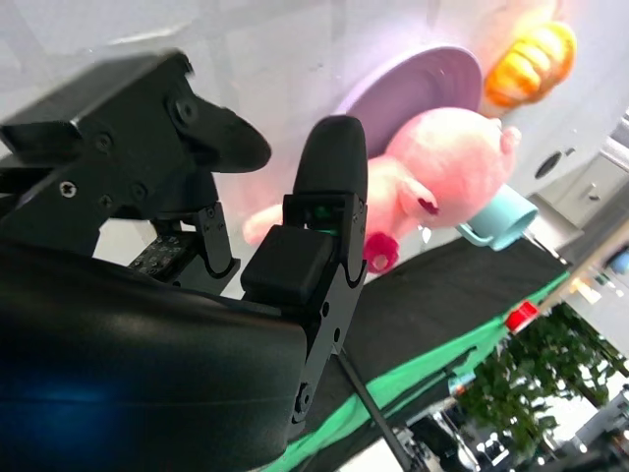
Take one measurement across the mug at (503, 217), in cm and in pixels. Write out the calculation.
Real span ~ 8.3 cm
Edge pixels: (474, 244), (524, 199)
Span in pixels = sqrt((524 - 474)**2 + (244 - 199)**2) = 67 px
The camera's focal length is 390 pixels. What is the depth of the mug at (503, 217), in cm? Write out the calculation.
Depth = focal length * real span / span in pixels = 390 * 8.3 / 67 = 48.3 cm
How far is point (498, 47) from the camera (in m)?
0.388
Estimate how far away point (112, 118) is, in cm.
7.4
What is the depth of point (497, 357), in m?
3.099
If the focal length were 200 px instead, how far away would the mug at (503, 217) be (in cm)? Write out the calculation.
Depth = focal length * real span / span in pixels = 200 * 8.3 / 67 = 24.8 cm
